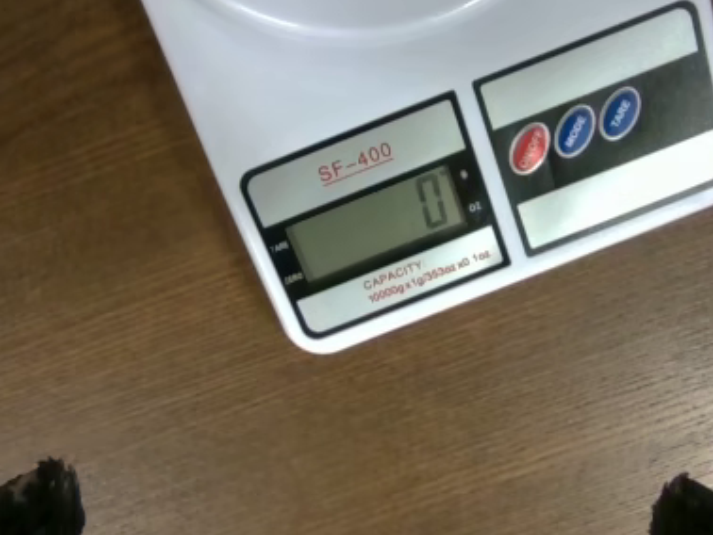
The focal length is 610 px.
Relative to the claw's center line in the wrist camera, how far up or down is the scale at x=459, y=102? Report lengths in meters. 0.043m up relative to the gripper axis.
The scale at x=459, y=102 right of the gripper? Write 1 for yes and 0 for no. 1
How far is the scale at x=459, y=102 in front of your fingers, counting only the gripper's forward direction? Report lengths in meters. 0.114m forward.
